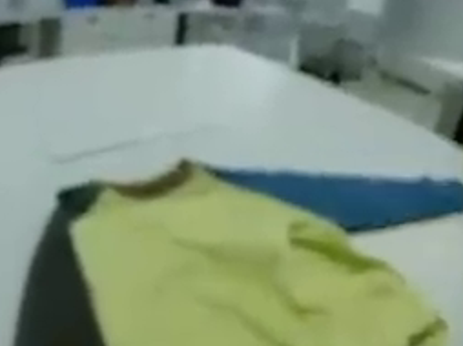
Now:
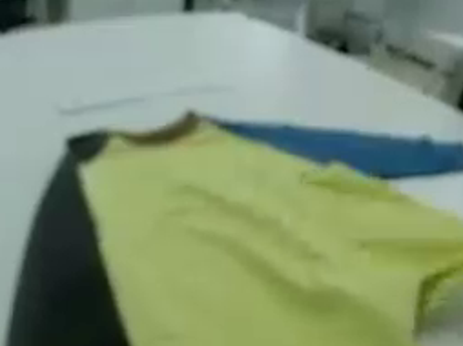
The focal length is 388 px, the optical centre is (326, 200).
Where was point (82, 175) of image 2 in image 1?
[74, 233]
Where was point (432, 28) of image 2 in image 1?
[426, 53]
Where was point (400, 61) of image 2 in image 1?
[392, 87]
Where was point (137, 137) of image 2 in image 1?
[129, 188]
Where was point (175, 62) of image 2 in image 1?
[168, 102]
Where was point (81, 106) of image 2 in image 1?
[72, 153]
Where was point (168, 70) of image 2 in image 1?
[160, 110]
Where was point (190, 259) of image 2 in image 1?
[188, 325]
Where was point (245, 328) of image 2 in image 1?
out of view
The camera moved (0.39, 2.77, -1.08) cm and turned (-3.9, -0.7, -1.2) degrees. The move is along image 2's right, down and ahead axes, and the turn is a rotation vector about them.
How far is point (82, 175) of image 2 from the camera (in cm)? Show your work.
In image 1: (74, 233)
Lens distortion: too large to triangulate
Estimated depth ≈ 32.8 cm
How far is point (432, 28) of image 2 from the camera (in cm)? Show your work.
In image 1: (426, 53)
Lens distortion: too large to triangulate
Estimated depth ≈ 467.4 cm
